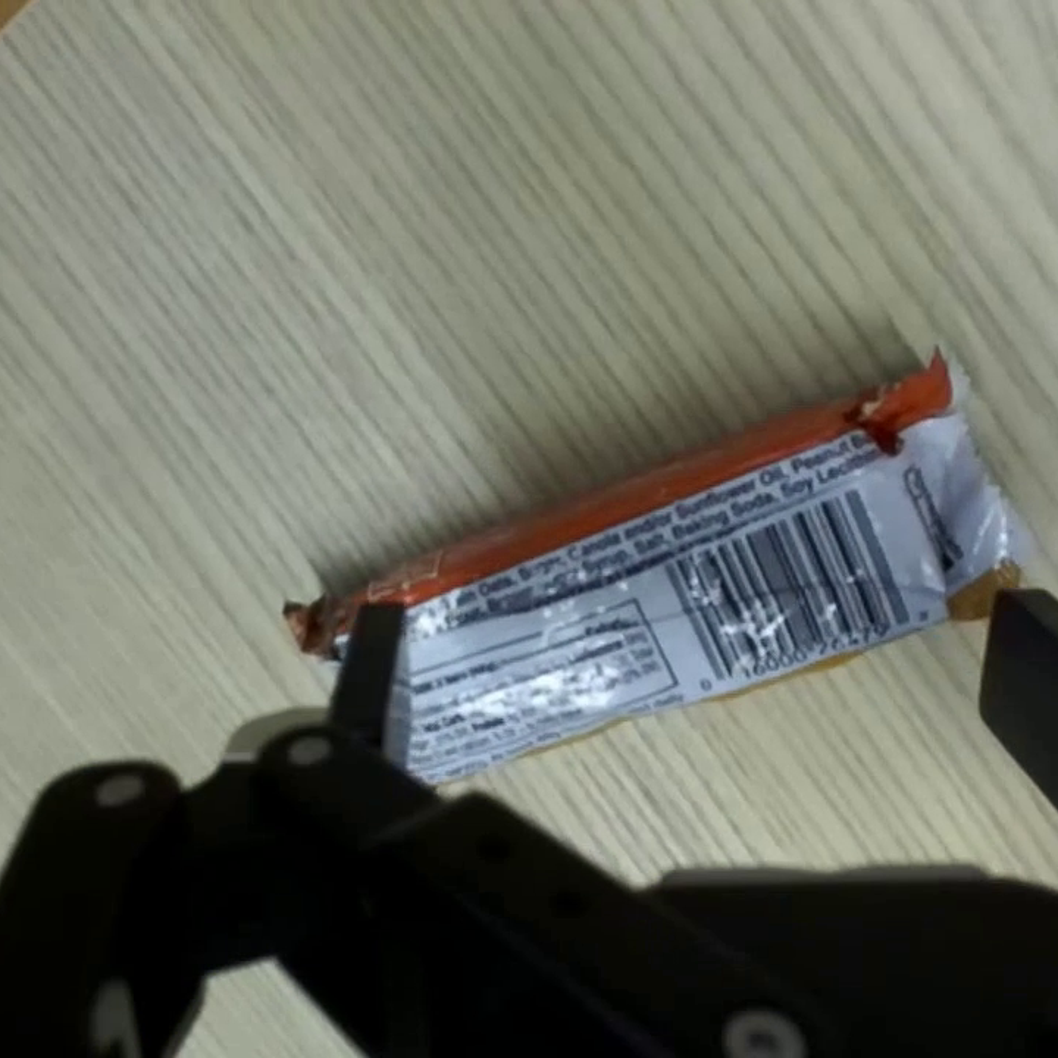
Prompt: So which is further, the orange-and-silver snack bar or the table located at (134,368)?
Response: table

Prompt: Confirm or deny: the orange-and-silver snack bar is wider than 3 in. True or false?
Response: false

